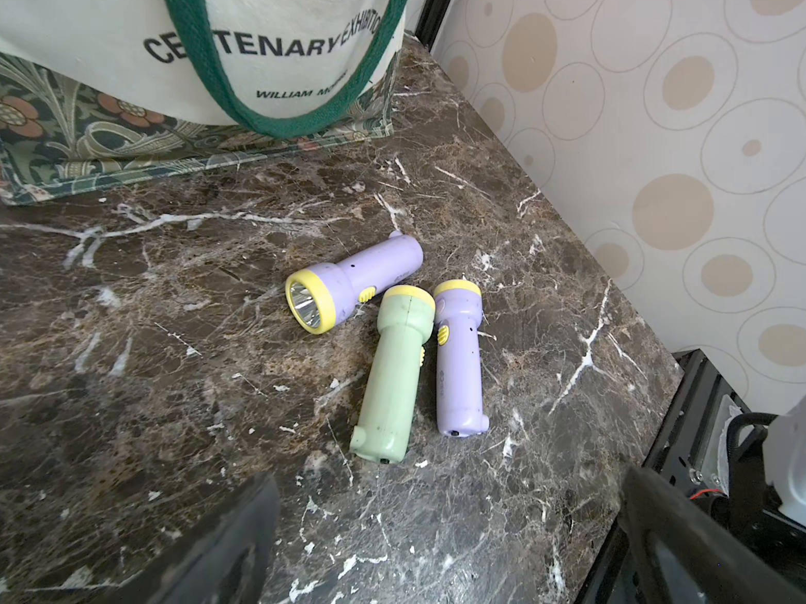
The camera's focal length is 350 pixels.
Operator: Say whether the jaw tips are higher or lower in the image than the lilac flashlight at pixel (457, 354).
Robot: lower
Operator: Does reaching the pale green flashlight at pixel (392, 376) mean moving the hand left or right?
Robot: left
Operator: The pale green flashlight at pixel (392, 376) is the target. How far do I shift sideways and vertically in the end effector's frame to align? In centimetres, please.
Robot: 4.0 cm left, then 7.3 cm down
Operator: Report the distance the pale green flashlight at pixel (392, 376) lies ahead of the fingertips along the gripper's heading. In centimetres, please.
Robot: roughly 13.4 cm
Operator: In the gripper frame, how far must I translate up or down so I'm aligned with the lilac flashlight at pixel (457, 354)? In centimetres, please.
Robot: 8.0 cm down
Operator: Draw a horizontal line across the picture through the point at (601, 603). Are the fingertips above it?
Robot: yep
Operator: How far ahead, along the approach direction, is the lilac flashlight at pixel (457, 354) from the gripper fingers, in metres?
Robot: roughly 0.169 m
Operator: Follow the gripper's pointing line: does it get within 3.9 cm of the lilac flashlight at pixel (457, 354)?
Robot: nope
